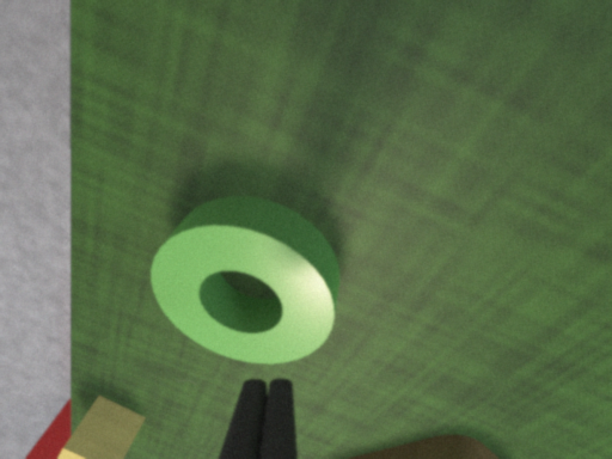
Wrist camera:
Roughly how far is the cube seen at (103, 433) from pixel (447, 60) in the actual scene?
A) 0.267 m
B) 0.155 m
A

Does the cube seen at (103, 433) or pixel (95, 50) sit farther from the camera?
A) the cube seen at (103, 433)
B) pixel (95, 50)
A

What's the camera depth reading for pixel (567, 341)?
A) 0.048 m
B) 0.069 m
C) 0.100 m
D) 0.143 m
D

Which is farther away in this picture, pixel (30, 218) or pixel (57, 428)?
A) pixel (30, 218)
B) pixel (57, 428)
B

Give the depth of pixel (609, 126) relative to the camera.
A) 0.099 m
B) 0.214 m
C) 0.464 m
A

Quick one: pixel (447, 60) nearer the lens than pixel (220, 232)?
A) Yes
B) No
A

How far is pixel (95, 50) from pixel (567, 341)?
A) 0.193 m
B) 0.097 m
C) 0.049 m
D) 0.385 m
A

